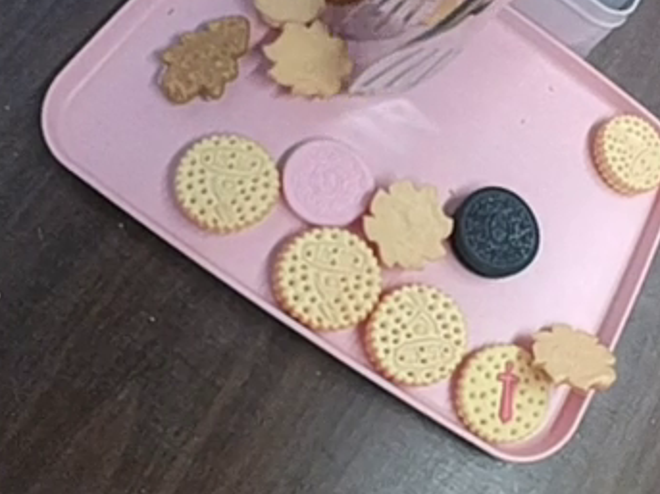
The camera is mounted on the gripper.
What gripper opening do I need for the pale pink round cookie? Round it. Answer: 0.04 m.
Determine the distance from the pink tray at 508,116 to the pale pink round cookie at 326,177. Round it. Answer: 0.11 m.
